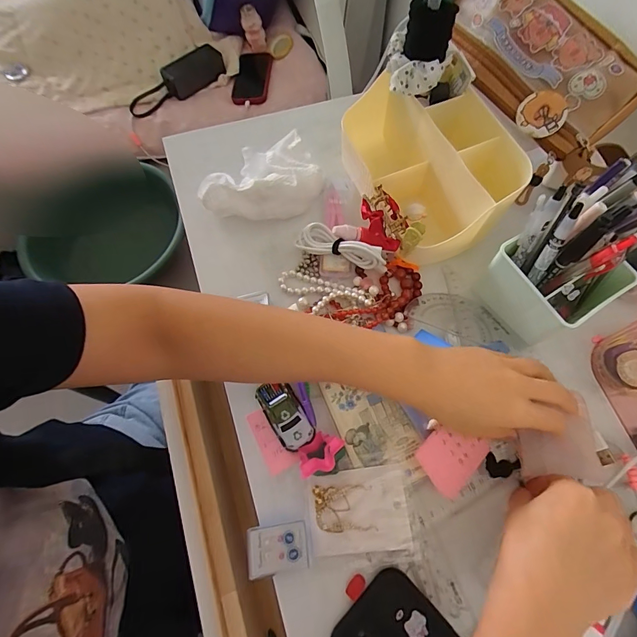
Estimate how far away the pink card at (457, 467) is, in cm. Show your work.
Edges: (485, 440), (445, 496)
Physical span: about 5.6 cm
Span in the image = sqrt((485 - 445)^2 + (496 - 440)^2) = 69 px
Focal length: about 370 px
Depth = focal length * physical span / span in the image = 370 * 5.6 / 69 = 30.0 cm
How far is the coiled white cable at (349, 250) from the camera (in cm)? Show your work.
Edges: (299, 235), (386, 262)
Physical span: about 9.3 cm
Span in the image = sqrt((386 - 299)^2 + (262 - 235)^2) = 91 px
Depth = focal length * physical span / span in the image = 370 * 9.3 / 91 = 37.8 cm
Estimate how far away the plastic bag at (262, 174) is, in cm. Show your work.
Edges: (205, 207), (318, 165)
Physical span: about 13.3 cm
Span in the image = sqrt((318 - 205)^2 + (207 - 165)^2) = 121 px
Depth = focal length * physical span / span in the image = 370 * 13.3 / 121 = 40.7 cm
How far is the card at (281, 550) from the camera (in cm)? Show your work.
Edges: (247, 554), (308, 546)
Physical span: about 4.8 cm
Span in the image = sqrt((308 - 247)^2 + (554 - 546)^2) = 62 px
Depth = focal length * physical span / span in the image = 370 * 4.8 / 62 = 28.6 cm
